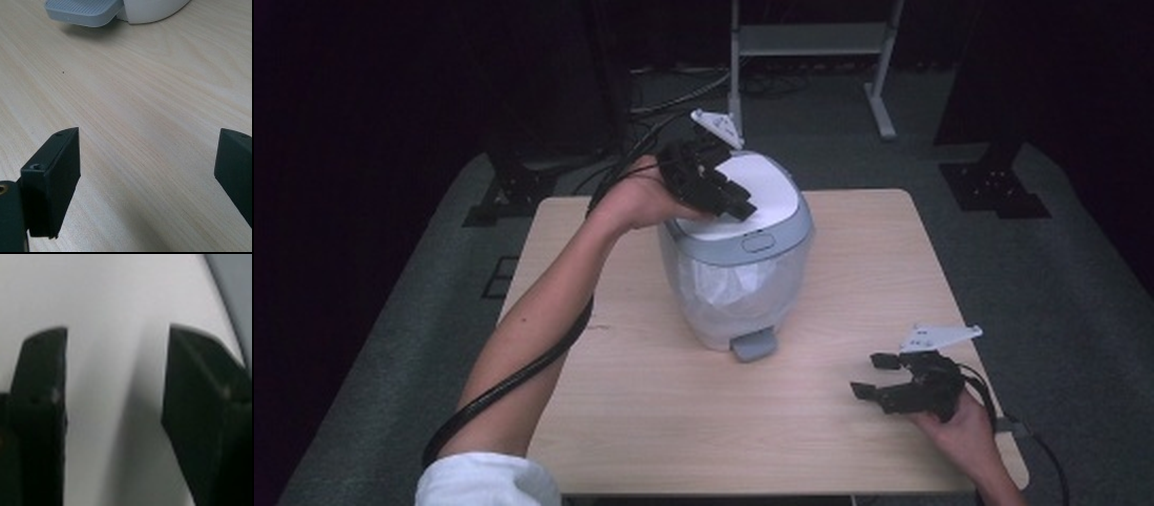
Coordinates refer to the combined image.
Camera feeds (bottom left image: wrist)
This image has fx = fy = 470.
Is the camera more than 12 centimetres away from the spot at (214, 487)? No.
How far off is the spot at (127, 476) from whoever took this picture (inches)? It's about 3.9 inches away.
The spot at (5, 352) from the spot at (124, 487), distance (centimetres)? About 4.2 centimetres.
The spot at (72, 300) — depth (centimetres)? The spot at (72, 300) sits about 11.8 centimetres away.
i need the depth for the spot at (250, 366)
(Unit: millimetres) Approximately 121 millimetres.
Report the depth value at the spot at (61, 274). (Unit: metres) 0.122 metres.
